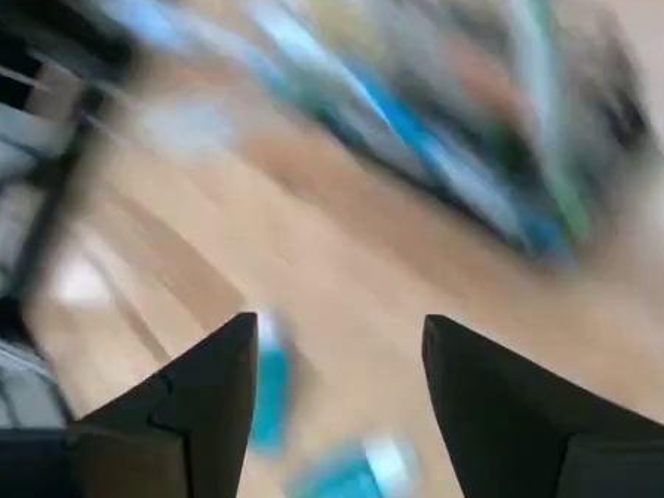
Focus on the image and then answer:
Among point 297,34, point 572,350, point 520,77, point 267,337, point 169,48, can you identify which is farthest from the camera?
point 169,48

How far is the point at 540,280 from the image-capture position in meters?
0.26

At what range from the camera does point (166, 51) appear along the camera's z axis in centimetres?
50.0

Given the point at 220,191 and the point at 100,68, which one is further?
the point at 100,68

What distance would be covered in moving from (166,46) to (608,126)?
43.1cm

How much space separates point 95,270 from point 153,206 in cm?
11.4

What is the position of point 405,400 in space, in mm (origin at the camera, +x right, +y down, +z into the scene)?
(43, 90, 288)

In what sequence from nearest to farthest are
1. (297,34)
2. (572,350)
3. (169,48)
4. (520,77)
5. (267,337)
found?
(572,350), (520,77), (267,337), (297,34), (169,48)

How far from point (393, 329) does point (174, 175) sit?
274 millimetres

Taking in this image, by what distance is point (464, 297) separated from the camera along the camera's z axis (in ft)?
0.92

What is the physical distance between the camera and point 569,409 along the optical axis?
66mm

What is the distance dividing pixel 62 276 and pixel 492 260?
49.4 cm

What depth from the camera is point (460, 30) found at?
0.31 m

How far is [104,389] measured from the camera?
18.21 inches

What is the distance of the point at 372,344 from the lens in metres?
0.31

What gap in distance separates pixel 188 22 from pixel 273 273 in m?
0.30

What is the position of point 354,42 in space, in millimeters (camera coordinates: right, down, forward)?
(16, -153, 357)

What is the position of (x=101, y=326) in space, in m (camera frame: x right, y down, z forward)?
(-0.241, 0.081, 0.482)

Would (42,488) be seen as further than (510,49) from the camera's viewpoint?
No

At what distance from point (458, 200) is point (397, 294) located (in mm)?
67

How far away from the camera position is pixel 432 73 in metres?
0.31

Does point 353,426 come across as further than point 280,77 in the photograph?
No

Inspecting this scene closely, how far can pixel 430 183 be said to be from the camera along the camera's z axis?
0.982 ft
